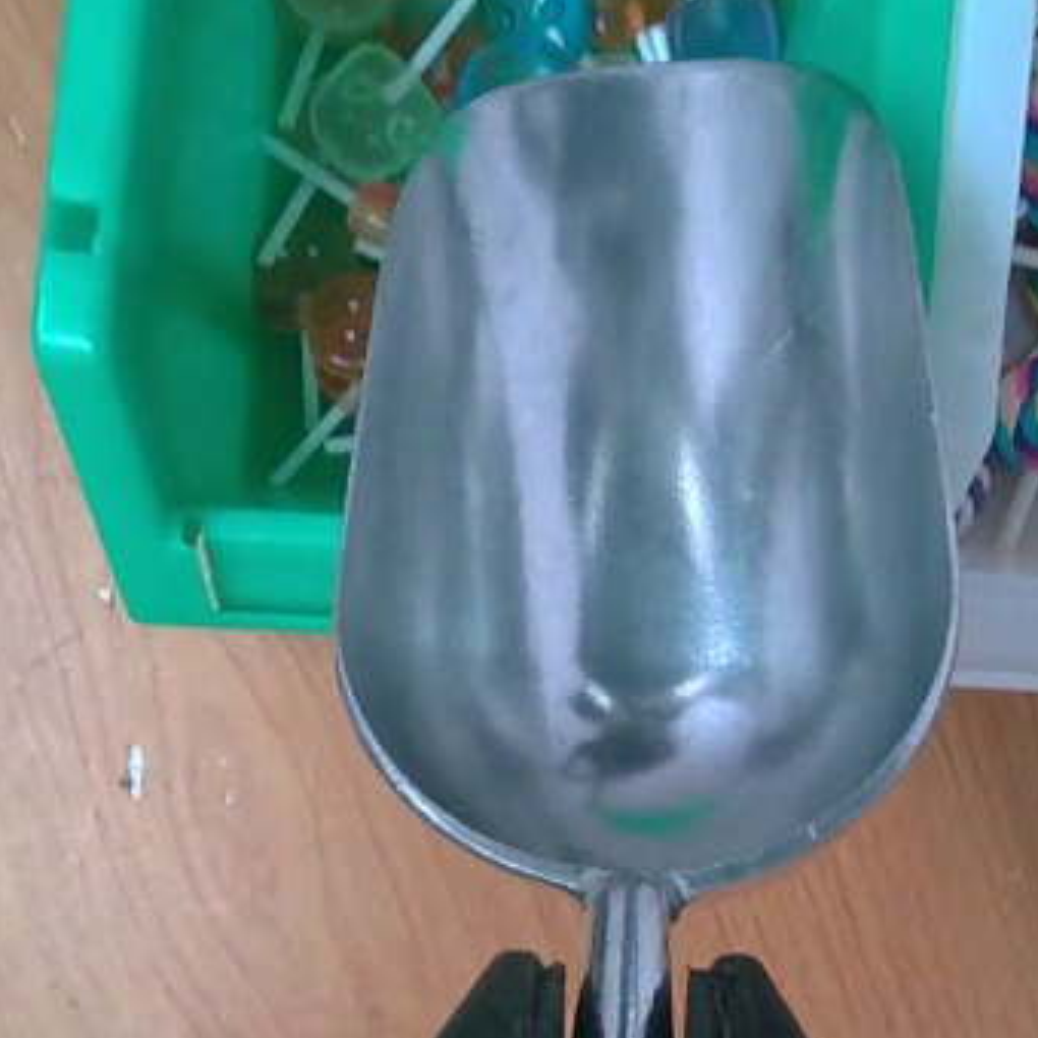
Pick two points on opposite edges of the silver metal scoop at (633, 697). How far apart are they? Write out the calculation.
Real size ≈ 4.9 cm
Edges: (346, 697), (938, 697)
Size in the image = 938 - 346 = 592 px
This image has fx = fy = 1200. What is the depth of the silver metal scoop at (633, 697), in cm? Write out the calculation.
Depth = focal length × real size / size in the image = 1200 × 4.9 / 592 = 9.9 cm
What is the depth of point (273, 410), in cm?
23.0
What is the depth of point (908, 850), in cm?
25.3
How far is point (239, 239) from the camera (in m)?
0.212
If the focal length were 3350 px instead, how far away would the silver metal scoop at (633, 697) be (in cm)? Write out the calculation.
Depth = focal length × real size / size in the image = 3350 × 4.9 / 592 = 27.7 cm
